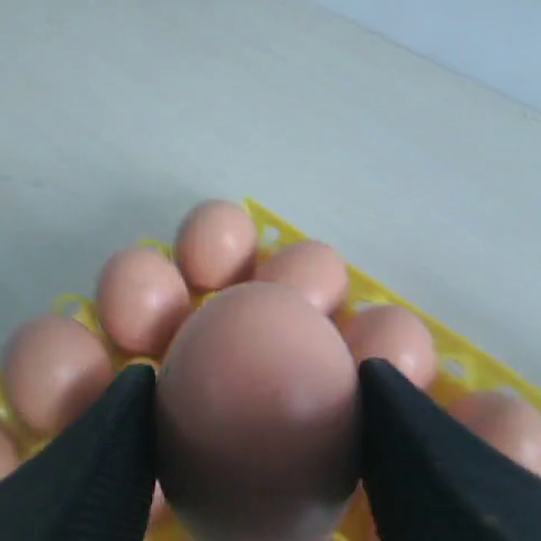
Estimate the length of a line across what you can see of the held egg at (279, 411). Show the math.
Real size ~ 3.8 cm
Opposite edges: (154, 411), (358, 411)
Apparent size = 358 - 154 = 204 px
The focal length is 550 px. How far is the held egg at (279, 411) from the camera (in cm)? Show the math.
Distance = focal length * real size / apparent size = 550 * 3.8 / 204 = 10.2 cm
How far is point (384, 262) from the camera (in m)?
0.346
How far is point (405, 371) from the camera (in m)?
0.222
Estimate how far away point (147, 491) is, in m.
0.107
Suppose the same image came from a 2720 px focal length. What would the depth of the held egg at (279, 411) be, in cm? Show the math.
Distance = focal length * real size / apparent size = 2720 * 3.8 / 204 = 50.7 cm
